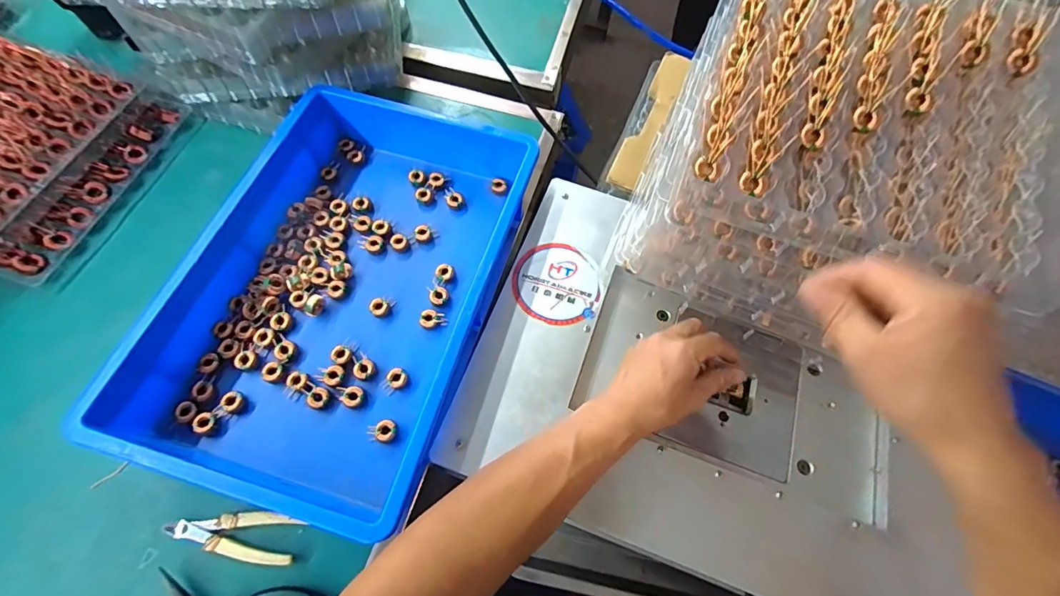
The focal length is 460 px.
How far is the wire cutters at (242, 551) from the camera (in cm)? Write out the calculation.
Edges: (165, 527), (293, 556)
Real size ≈ 11.9 cm
Size in the image = √((293 - 165)² + (556 - 527)²) = 131 px
Distance from the camera = focal length × real size / size in the image = 460 × 11.9 / 131 = 41.8 cm
